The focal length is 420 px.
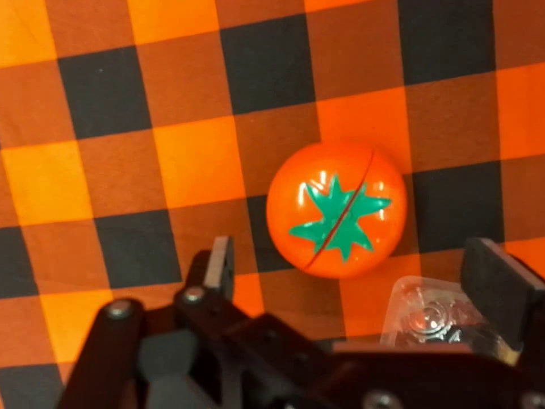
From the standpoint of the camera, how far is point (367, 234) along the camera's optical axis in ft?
0.550

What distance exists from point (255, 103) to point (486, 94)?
107 mm

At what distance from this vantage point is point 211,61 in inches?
7.84

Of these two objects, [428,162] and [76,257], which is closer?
[428,162]

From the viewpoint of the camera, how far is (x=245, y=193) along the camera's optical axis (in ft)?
0.690

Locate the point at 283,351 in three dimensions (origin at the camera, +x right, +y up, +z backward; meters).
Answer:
(0.002, -0.031, -0.088)

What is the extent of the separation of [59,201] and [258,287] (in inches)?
4.48

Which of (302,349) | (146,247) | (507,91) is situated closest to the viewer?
(302,349)

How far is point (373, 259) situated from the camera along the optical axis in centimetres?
17.1

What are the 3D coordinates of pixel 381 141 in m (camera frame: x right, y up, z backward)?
(0.052, 0.030, -0.200)

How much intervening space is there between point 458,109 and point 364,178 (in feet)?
0.220

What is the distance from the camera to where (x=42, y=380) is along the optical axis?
0.241m

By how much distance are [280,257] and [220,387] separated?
0.374 feet

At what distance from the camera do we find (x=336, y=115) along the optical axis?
0.654 feet

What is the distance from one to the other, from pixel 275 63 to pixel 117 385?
157 millimetres

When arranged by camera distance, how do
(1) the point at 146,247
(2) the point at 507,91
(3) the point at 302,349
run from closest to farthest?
1. (3) the point at 302,349
2. (2) the point at 507,91
3. (1) the point at 146,247

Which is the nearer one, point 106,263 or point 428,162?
point 428,162

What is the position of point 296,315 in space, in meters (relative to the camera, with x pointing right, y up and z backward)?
(0.012, -0.059, -0.221)

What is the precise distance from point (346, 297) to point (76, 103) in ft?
0.553

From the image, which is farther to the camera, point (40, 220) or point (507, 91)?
point (40, 220)

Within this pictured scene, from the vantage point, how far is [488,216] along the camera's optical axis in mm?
203

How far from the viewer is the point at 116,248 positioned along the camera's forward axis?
0.727 feet

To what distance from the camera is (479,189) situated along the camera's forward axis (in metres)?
0.201
